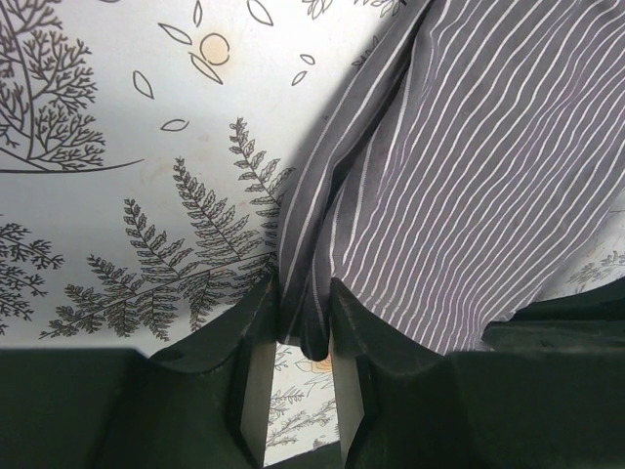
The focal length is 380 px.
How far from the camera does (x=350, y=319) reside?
3.86 inches

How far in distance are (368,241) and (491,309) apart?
0.415 feet

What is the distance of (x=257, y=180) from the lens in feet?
0.396

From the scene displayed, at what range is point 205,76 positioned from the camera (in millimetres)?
96

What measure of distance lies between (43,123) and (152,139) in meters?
0.024

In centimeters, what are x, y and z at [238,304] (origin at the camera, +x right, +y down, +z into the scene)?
(-1.9, 1.9, 10.9)

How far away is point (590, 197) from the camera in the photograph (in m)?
0.200

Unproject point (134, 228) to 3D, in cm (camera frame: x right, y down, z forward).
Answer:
(-4.9, -0.3, 11.1)

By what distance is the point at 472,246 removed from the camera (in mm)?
189

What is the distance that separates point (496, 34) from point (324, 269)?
9.6 cm

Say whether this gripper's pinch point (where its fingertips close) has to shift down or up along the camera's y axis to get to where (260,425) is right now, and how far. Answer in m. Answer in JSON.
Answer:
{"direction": "down", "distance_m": 0.029}

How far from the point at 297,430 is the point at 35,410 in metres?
0.238

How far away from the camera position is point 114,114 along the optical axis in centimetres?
9.1

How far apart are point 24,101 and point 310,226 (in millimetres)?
81

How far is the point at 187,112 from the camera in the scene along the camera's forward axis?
0.324ft

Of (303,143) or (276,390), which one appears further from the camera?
(276,390)

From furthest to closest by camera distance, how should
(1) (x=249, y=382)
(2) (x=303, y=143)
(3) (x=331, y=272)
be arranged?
(3) (x=331, y=272) → (2) (x=303, y=143) → (1) (x=249, y=382)

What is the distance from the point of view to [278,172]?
0.122m

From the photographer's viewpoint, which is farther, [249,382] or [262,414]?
[262,414]

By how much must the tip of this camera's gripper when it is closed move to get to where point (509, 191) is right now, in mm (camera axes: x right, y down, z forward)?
(95, -39, 25)

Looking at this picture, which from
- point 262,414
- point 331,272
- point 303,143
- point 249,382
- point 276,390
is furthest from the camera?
point 276,390

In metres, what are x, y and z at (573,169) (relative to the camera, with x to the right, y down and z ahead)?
(0.131, -0.033, 0.184)

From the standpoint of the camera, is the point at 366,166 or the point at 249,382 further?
the point at 366,166

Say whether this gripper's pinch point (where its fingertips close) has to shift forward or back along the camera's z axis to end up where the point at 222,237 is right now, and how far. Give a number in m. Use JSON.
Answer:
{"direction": "back", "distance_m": 0.022}

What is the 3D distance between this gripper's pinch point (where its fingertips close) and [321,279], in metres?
0.018

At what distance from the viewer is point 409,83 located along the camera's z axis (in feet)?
0.389

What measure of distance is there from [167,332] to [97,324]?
2.5 cm
